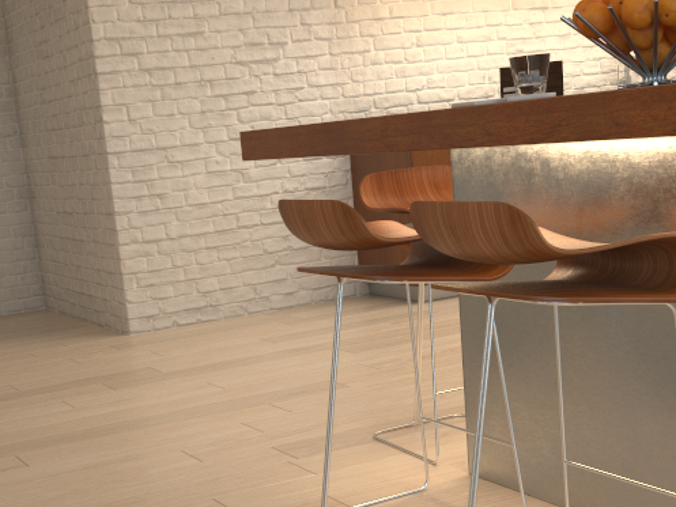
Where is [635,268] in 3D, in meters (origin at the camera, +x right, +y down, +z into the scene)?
(0.53, 0.03, 2.21)

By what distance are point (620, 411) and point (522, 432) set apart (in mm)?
353

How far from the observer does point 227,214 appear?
6.10 metres

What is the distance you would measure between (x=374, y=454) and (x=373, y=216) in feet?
10.0

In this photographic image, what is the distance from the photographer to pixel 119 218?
19.1ft

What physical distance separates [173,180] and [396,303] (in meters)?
1.28

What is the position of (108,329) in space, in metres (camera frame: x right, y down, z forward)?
(-1.20, 0.39, 6.12)

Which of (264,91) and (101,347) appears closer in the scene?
(101,347)

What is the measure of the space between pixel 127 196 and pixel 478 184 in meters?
3.23

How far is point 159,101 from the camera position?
5.90m

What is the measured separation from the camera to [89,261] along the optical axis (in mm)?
6288

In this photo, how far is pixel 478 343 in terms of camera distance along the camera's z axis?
2.97m

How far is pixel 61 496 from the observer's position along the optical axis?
3.15m

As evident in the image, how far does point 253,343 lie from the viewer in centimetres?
532

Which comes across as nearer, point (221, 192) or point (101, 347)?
point (101, 347)

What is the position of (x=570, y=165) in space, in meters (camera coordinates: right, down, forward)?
(0.48, -0.18, 2.61)

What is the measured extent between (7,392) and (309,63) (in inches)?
98.0

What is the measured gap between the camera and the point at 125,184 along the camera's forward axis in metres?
5.83

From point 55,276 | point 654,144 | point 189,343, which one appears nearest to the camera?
point 654,144

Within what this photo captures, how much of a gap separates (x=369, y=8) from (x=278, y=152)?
12.1ft

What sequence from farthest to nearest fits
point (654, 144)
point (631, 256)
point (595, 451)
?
point (595, 451) > point (654, 144) > point (631, 256)

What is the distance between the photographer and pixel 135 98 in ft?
19.1

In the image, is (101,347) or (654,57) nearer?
(654,57)
